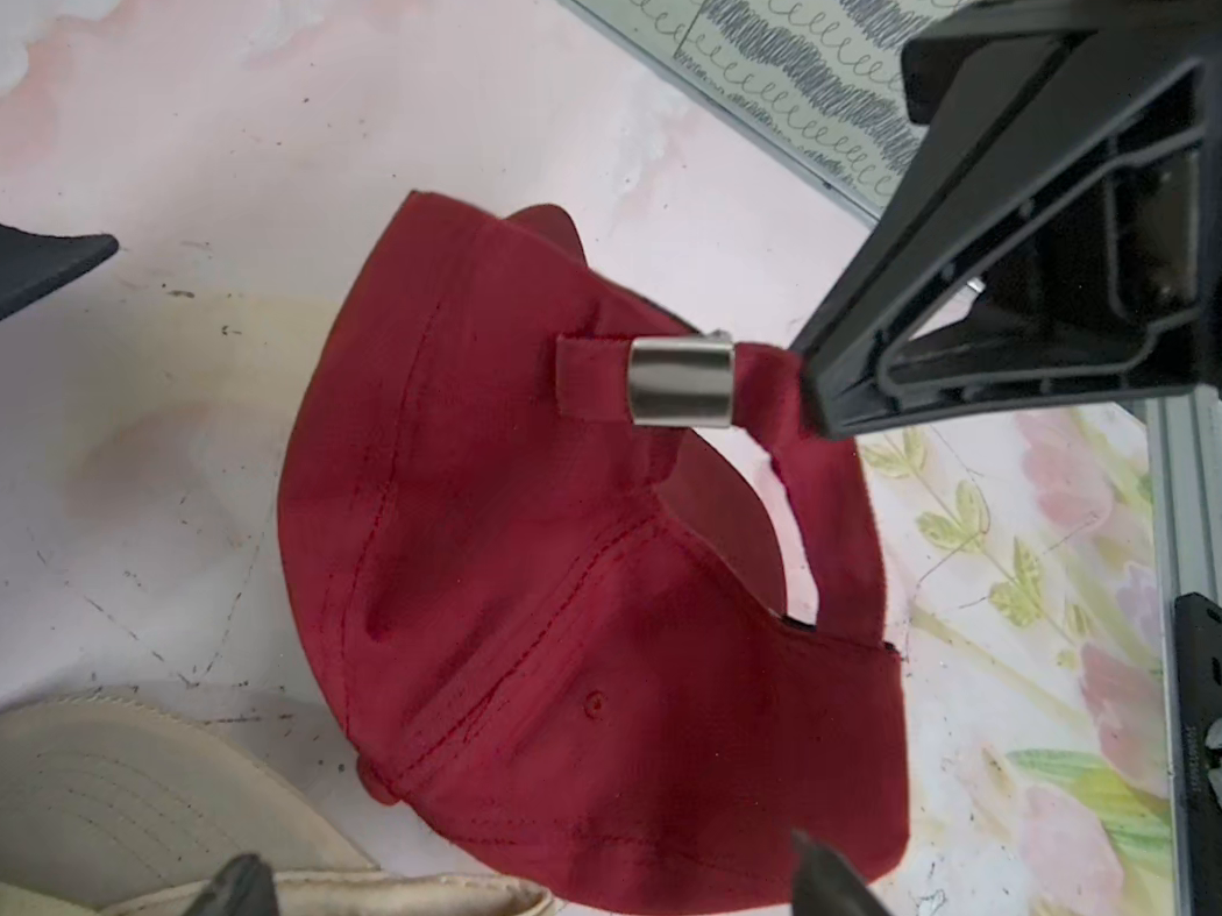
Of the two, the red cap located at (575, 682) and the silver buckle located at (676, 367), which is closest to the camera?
silver buckle
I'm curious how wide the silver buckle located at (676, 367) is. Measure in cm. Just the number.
2
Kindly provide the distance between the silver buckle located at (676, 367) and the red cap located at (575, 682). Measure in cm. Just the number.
10
